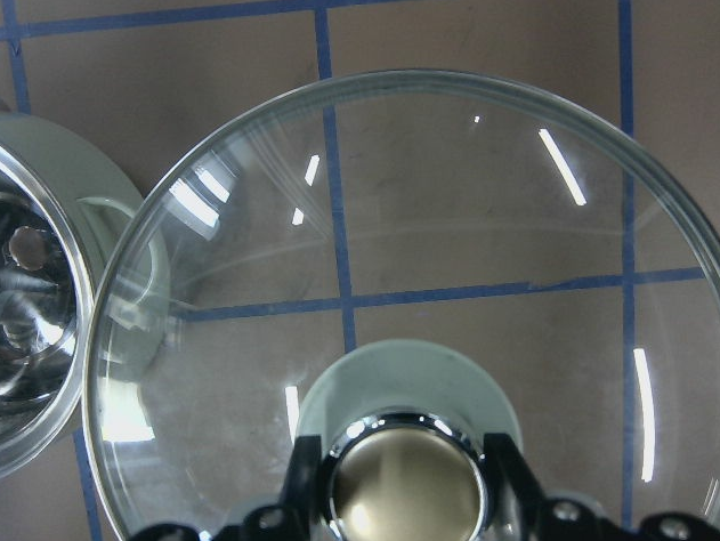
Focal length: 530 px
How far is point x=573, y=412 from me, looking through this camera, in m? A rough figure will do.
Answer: approx. 0.44 meters
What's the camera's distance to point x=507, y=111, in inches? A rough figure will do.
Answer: approx. 8 inches
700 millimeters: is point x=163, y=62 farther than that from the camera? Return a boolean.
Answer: false
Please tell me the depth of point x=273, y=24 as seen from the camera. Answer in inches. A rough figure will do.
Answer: approx. 16 inches
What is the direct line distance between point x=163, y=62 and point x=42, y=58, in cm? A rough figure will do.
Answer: approx. 10 centimeters
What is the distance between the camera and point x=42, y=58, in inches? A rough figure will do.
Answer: approx. 16 inches
